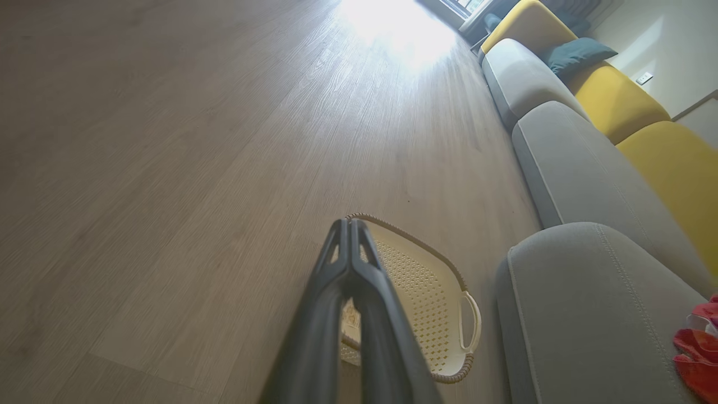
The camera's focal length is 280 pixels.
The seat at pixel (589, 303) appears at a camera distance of 52 cm.
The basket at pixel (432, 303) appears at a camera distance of 57 cm.
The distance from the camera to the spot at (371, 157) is 88 cm.
